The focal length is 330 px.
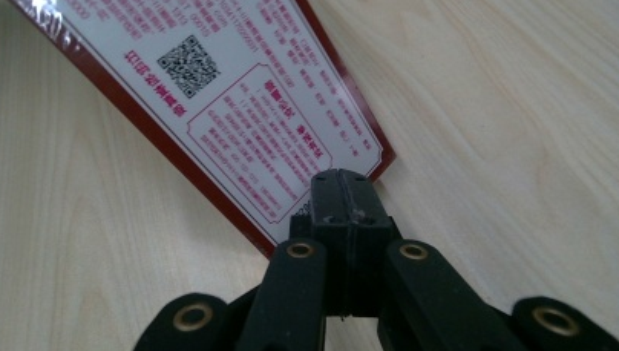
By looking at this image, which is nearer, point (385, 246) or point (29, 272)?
point (385, 246)

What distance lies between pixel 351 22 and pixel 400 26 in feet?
0.086

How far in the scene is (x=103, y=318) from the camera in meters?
0.120

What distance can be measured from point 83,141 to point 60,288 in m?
0.071

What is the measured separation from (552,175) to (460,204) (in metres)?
0.037

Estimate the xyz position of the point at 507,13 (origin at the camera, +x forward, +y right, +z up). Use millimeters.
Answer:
(170, 102, 84)

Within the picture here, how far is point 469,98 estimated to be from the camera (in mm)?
148

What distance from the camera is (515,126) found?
139 mm

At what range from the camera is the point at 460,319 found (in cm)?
4.9

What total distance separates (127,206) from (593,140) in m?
0.192

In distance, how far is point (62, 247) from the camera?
13.6 cm

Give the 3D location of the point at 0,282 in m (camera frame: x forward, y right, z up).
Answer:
(0.131, -0.124, -0.043)

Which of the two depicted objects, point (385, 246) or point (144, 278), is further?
point (144, 278)

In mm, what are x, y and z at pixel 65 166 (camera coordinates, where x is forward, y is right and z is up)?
(156, -116, 4)

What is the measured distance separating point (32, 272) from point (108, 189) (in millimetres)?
42

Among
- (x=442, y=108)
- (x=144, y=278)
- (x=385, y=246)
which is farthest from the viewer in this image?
(x=442, y=108)

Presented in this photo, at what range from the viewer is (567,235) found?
0.116 m

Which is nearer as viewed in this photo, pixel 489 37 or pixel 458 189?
pixel 458 189

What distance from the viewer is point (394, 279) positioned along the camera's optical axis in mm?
62

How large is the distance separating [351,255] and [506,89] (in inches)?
4.83

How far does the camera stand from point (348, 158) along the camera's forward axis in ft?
0.400

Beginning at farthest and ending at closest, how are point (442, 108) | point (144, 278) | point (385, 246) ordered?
point (442, 108) → point (144, 278) → point (385, 246)

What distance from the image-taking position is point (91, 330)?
0.119m
